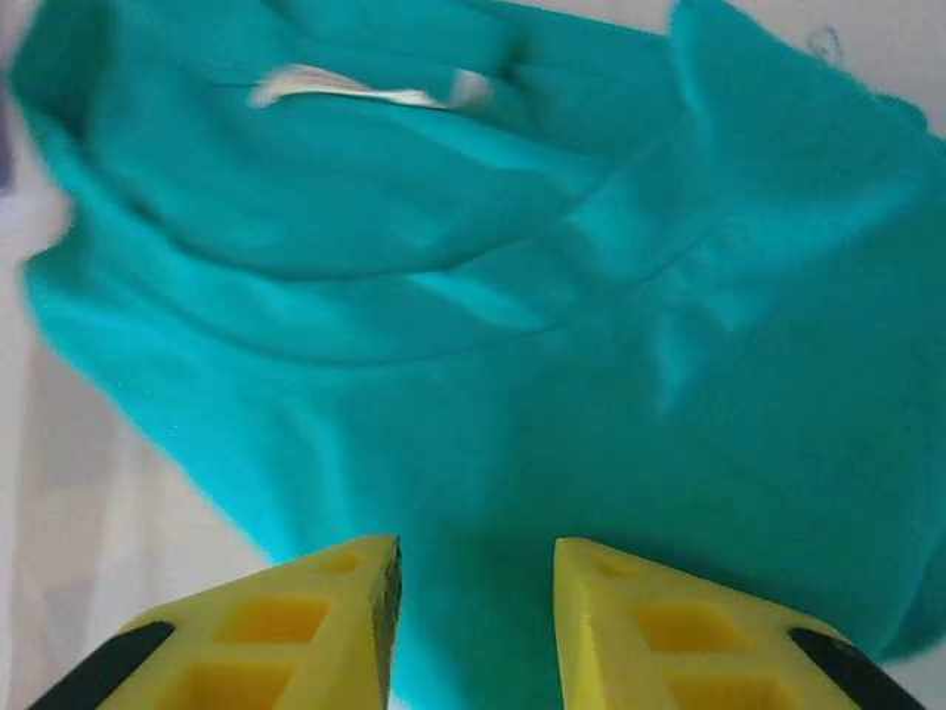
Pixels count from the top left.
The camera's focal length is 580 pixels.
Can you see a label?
Yes.
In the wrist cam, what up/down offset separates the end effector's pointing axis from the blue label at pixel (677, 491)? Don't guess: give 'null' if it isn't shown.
null
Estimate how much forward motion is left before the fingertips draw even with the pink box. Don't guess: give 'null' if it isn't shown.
null
